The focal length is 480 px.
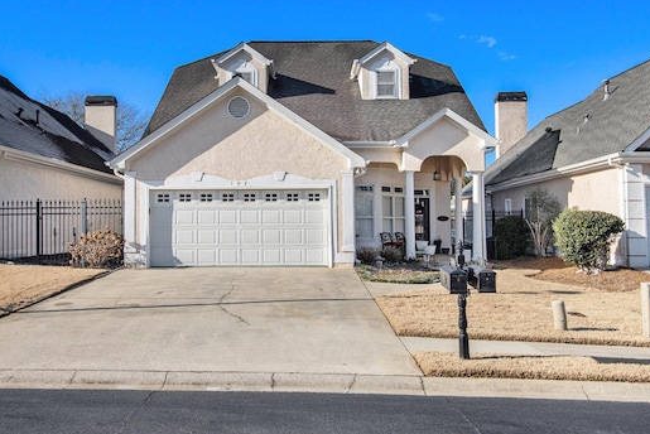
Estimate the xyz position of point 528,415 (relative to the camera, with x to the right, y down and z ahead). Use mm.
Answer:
(1938, 1901, 4710)

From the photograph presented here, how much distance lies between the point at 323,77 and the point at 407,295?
1145 centimetres

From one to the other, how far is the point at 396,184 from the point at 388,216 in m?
1.20

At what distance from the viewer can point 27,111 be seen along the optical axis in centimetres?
1913

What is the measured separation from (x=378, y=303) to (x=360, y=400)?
446 centimetres

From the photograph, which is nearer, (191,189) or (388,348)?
(388,348)

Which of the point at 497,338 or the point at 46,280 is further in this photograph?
the point at 46,280

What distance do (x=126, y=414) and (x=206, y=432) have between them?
0.91m

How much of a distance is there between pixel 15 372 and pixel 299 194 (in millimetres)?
9548

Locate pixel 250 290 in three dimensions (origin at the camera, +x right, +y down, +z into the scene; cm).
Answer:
(-164, 162, 1051)

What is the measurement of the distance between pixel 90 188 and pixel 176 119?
731cm

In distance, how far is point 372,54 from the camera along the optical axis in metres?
17.5

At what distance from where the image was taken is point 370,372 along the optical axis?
226 inches

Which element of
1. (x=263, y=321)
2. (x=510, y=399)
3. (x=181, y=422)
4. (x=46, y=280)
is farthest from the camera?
(x=46, y=280)

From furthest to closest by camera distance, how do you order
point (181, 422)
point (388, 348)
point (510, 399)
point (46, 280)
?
point (46, 280) > point (388, 348) > point (510, 399) > point (181, 422)

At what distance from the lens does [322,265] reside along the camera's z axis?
14.1 metres

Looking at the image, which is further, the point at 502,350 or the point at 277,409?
the point at 502,350

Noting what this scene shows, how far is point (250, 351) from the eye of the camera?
21.2 ft

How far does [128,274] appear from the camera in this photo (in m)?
12.4

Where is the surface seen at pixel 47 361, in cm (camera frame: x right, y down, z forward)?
(-348, 181, 588)

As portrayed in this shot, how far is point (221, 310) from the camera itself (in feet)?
28.3

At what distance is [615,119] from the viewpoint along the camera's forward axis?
16.4m

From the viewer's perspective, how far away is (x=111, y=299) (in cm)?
946
